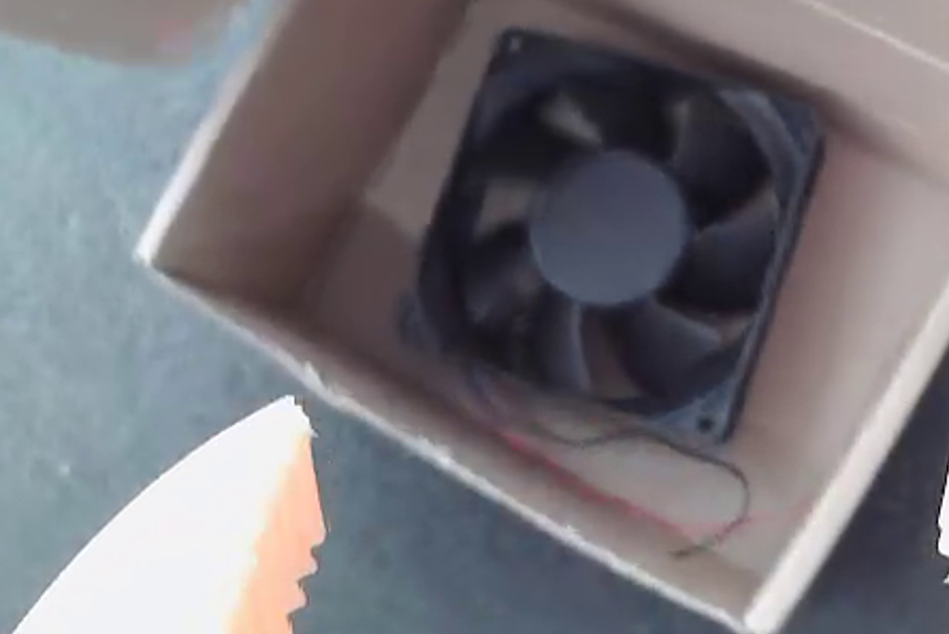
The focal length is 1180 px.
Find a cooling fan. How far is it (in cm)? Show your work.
Location: (610, 229)
Edges: (559, 394), (664, 67)
Size in the image = √((664 − 559)² + (394 − 67)²) = 343 px
True size ≈ 8.9 cm
Depth = focal length × true size ÷ size in the image = 1180 × 8.9 ÷ 343 = 30.6 cm
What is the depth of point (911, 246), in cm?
31.9
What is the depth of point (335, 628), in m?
0.328
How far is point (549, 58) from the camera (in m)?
0.309
